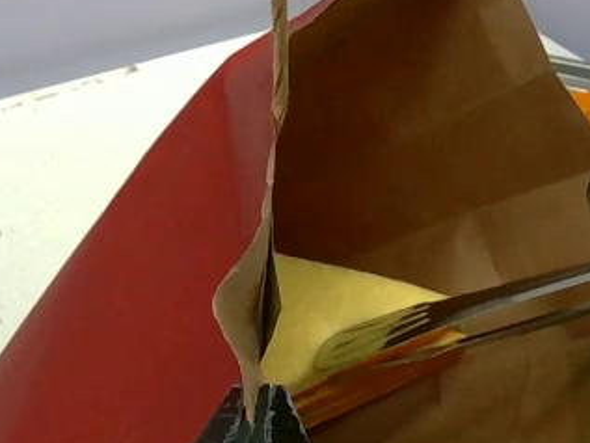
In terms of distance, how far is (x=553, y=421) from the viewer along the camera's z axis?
1.091 ft

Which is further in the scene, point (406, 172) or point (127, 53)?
point (127, 53)

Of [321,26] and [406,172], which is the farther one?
[406,172]

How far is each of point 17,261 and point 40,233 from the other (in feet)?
0.100

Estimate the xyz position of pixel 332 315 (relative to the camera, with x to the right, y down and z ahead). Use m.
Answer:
(0.018, 0.047, 0.356)

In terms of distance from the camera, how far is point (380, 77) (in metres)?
0.339

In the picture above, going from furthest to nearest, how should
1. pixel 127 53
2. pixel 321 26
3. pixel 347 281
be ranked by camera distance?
pixel 127 53
pixel 347 281
pixel 321 26

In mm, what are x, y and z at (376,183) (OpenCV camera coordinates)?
(43, -19, 383)

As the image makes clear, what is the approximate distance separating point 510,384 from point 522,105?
0.137m

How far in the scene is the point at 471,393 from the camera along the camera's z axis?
0.367 metres

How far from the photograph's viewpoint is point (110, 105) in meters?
0.653

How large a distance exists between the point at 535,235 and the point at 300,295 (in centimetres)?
11.9

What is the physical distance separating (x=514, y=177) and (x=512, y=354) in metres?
0.090

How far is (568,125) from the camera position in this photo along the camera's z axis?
326 mm

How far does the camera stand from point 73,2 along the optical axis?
0.667 meters

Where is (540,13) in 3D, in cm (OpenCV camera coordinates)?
(30.0, -25.2, 89.6)

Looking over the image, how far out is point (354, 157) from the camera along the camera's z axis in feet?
1.235

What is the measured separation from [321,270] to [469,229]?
80mm

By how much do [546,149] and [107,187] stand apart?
354mm

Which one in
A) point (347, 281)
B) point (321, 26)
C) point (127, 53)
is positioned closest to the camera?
point (321, 26)

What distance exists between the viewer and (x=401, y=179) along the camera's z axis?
14.84 inches

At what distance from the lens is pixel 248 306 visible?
0.152 m
